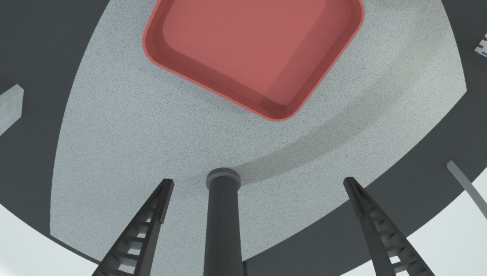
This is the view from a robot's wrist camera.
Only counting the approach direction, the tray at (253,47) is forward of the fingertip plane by 31.8 cm.
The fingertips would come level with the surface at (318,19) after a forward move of 32.5 cm.
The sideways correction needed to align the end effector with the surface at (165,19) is 14.7 cm to the left.
